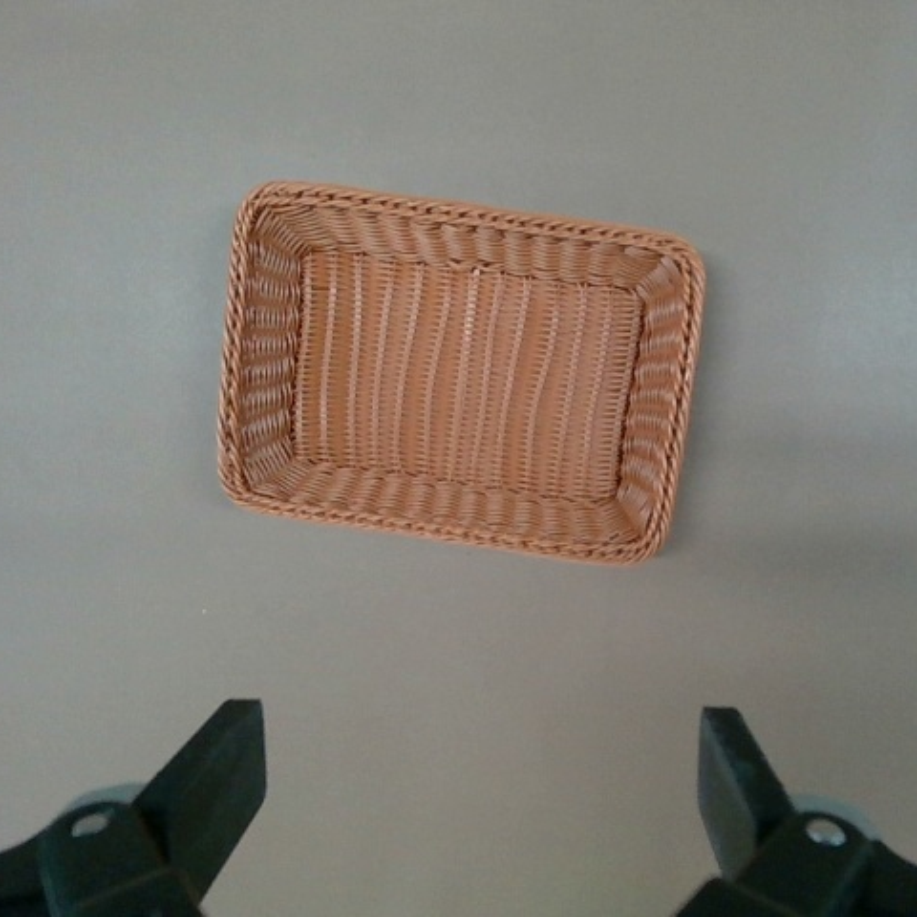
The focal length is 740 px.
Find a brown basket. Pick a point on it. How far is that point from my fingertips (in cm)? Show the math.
Where the fingertips would meet: pixel (483, 746), depth ≈ 16.4 cm
Brown basket: pixel (449, 371), depth ≈ 60.2 cm
Ahead = object depth − fingertip depth = 60.2 − 16.4 = 43.8 cm
Right of the fingertips ≈ -5.4 cm
Down from the fingertips ≈ -13.9 cm
Total distance = √(ahead² + right² + down²) = √(43.8² + (-5.4)² + (-13.9)²) = 46.3 cm
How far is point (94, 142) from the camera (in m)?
0.594
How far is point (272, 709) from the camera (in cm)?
64.5
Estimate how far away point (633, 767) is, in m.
0.639
